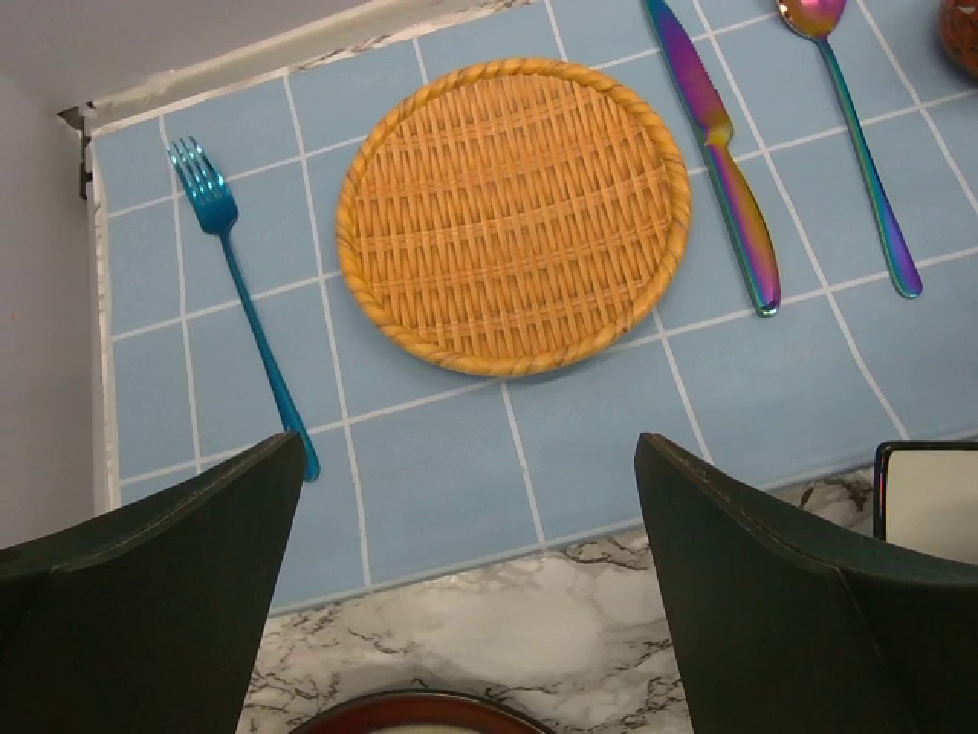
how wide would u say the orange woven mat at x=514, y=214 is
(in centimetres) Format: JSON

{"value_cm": 17.7}

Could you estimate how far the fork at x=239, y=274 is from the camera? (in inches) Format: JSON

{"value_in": 13.1}

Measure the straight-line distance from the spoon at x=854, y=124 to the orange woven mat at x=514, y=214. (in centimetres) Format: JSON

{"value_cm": 18.2}

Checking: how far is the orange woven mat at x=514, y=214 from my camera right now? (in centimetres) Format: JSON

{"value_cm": 31.2}

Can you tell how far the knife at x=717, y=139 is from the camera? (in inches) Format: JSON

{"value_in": 12.3}

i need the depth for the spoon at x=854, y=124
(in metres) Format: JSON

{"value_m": 0.306}

